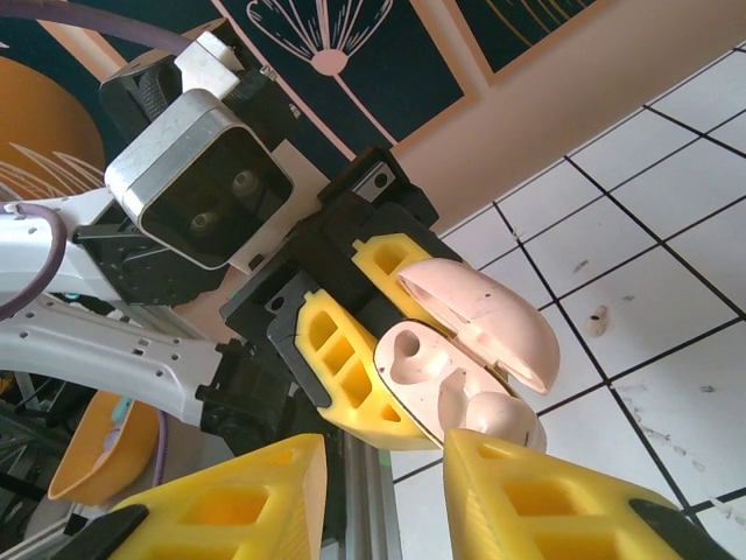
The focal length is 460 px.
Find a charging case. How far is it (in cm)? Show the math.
Location: (436, 372)
Opposite edges: (379, 342), (556, 372)
Span in pixels = √((556 - 379)² + (372 - 342)²) = 180 px
True span ≈ 5.0 cm
Depth = focal length · true span / span in pixels = 460 · 5.0 / 180 = 12.8 cm
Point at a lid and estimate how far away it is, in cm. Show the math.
Location: (493, 321)
Opposite edges: (408, 266), (558, 367)
Span in pixels = √((558 - 408)² + (367 - 266)²) = 181 px
True span ≈ 4.8 cm
Depth = focal length · true span / span in pixels = 460 · 4.8 / 181 = 12.2 cm
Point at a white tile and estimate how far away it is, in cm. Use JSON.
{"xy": [659, 306], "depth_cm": 36.1}
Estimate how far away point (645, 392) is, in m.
0.325
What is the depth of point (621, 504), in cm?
6.1
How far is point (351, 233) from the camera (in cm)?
16.9
